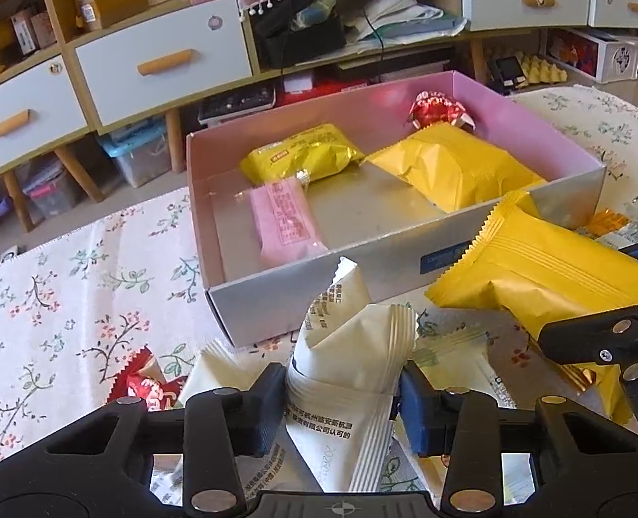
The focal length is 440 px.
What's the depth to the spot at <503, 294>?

17.0 cm

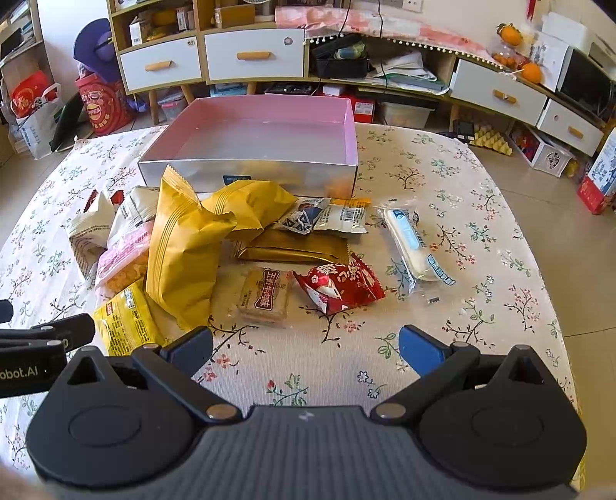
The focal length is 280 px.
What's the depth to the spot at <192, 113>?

37.8 cm

